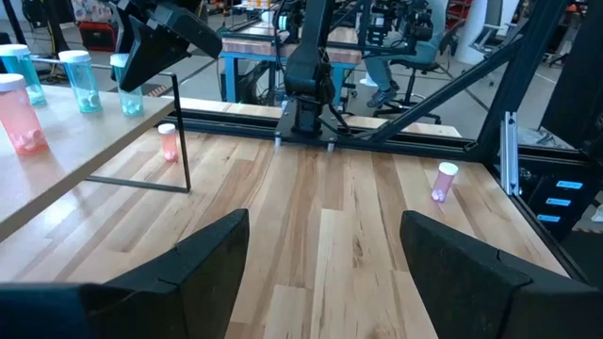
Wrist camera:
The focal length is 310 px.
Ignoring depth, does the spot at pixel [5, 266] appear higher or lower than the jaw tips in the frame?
The spot at pixel [5, 266] is lower in the frame.
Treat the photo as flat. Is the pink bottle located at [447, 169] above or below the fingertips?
The pink bottle located at [447, 169] appears above the fingertips in the photo.
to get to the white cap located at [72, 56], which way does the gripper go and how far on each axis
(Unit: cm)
Approximately 25 centimeters to the left, 6 centimeters up and 24 centimeters forward.
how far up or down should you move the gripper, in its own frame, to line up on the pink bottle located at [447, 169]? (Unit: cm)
The TCP, moving up or down in the gripper frame to center on the pink bottle located at [447, 169], needs to go 10 centimeters down.
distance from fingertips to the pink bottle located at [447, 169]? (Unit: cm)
Estimated at 41 centimeters.
